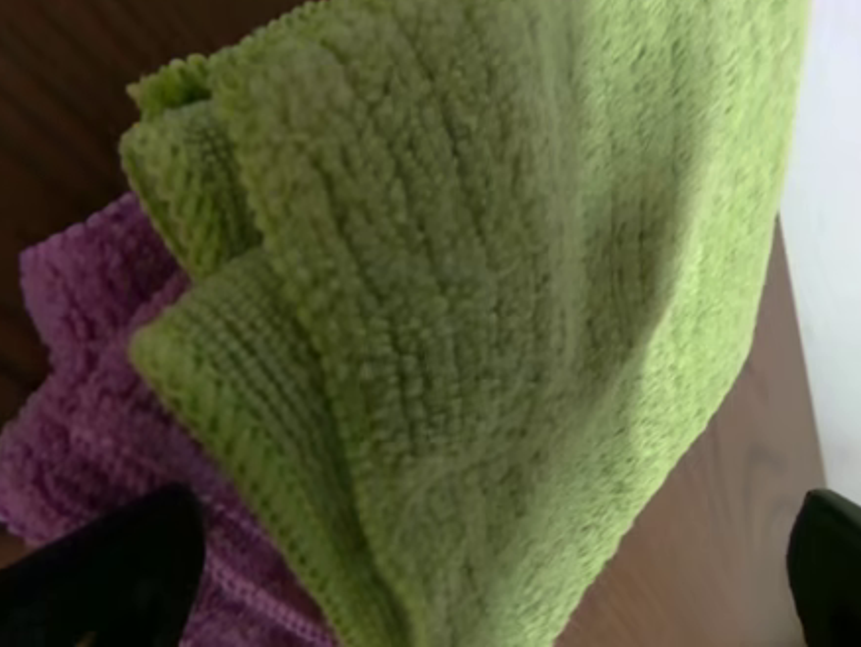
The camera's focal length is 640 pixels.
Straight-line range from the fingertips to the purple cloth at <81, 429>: 6 cm.
